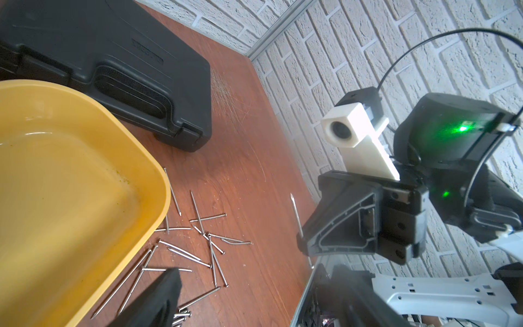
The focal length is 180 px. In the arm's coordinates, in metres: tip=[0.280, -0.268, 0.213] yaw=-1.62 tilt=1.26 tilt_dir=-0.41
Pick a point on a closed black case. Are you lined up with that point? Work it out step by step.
Closed black case: pixel (119, 56)
Where the gripper would land if it went straight down: (127, 293)
Gap right in the image ≈ -0.117 m
Gap up in the image ≈ 0.226 m
Image right, in the arm's axes = (cos(yaw), sin(yaw)) = (cos(-1.62), sin(-1.62)) = (-0.049, -0.999)
Image up, in the arm's axes = (-sin(yaw), cos(yaw)) = (0.999, -0.049)
Move = gap right * image right + gap up * image up = -0.117 * (-0.049, -0.999) + 0.226 * (0.999, -0.049) = (0.232, 0.106) m
Target = tip + move = (0.280, -0.268) + (0.232, 0.106) = (0.512, -0.162) m
Length of the move = sqrt(0.232^2 + 0.106^2) = 0.255 m
Lined up (within 0.02 m)? 0.255 >= 0.02, so no
